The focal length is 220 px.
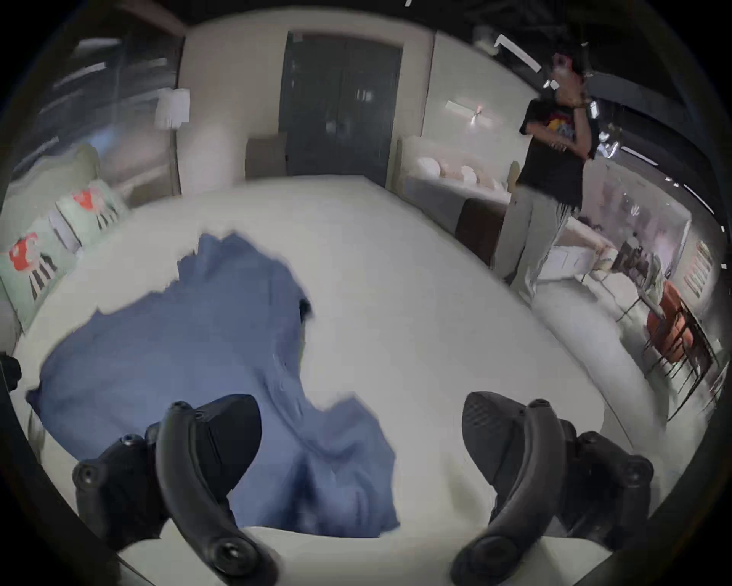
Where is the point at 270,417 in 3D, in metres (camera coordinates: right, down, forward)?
(-0.087, 0.112, 0.164)

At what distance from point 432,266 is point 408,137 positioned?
2717mm

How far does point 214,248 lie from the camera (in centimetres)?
36.0

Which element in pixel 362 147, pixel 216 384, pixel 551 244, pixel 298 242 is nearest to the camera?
pixel 216 384

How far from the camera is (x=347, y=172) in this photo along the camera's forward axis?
8.386 feet

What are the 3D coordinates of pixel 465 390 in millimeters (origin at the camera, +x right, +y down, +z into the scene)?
(114, 111, 218)

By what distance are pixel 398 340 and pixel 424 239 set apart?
34.4cm

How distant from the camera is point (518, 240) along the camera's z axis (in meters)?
1.024

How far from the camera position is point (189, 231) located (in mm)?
476

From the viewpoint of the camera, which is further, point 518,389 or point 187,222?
point 187,222

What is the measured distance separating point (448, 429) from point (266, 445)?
0.173 metres

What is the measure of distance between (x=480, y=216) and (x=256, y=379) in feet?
5.469

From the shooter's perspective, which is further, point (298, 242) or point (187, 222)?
point (187, 222)

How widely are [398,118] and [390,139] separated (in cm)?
33.8

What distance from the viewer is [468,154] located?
2.564 meters

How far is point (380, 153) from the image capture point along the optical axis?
98.13 inches

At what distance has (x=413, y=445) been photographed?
0.549 ft

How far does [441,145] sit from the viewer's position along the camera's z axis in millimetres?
2419

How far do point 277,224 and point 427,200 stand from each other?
1.952 metres

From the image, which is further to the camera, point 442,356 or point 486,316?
point 486,316

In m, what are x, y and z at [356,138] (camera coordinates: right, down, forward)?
(-0.121, -1.971, 2.295)

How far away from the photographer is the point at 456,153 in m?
2.494

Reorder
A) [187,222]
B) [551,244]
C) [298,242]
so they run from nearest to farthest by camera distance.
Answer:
[298,242], [187,222], [551,244]
